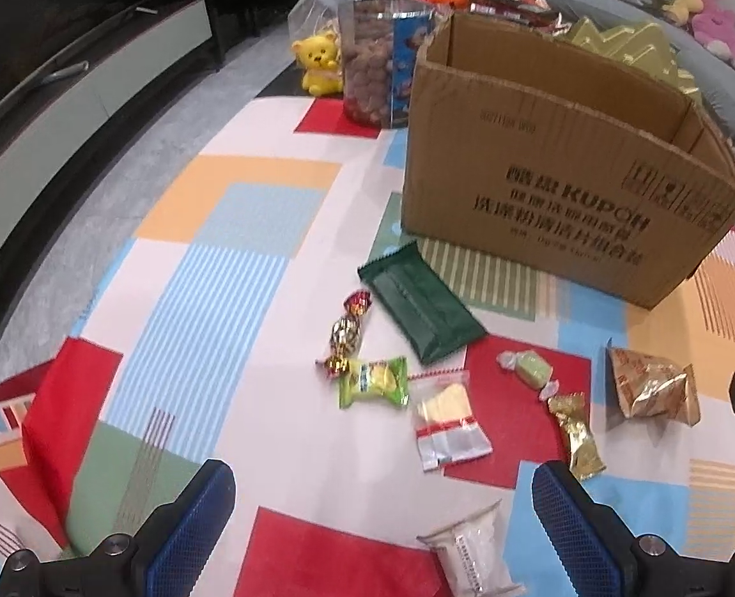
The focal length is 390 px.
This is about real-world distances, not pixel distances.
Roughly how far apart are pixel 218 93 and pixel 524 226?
59.73 inches

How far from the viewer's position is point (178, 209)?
1.168 ft

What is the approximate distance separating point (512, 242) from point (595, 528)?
24.4 cm

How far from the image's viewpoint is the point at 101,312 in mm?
292

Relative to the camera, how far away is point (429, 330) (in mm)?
265

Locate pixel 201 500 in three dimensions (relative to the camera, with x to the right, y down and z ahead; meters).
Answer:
(-0.043, 0.049, 0.083)

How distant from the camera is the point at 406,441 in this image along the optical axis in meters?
0.230

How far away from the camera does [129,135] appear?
118.9cm

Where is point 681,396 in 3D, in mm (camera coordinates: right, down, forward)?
(217, 59, 201)

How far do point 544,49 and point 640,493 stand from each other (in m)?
0.359

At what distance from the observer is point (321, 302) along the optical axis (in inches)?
11.35

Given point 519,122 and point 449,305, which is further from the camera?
point 449,305

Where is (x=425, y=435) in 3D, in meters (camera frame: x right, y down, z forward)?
(0.035, 0.082, 0.225)

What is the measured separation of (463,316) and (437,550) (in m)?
0.156

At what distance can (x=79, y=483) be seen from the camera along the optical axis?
0.210 m

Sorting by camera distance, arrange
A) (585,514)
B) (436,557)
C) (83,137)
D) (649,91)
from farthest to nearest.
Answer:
1. (83,137)
2. (649,91)
3. (436,557)
4. (585,514)

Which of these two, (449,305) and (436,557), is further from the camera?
(449,305)

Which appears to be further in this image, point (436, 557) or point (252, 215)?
point (252, 215)

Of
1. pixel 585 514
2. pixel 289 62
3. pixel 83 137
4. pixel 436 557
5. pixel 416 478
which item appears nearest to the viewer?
pixel 585 514

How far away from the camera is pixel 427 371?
0.841 ft

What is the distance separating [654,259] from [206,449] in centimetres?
34.4

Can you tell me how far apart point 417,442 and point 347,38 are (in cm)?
37.7

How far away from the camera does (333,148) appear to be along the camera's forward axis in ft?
1.295
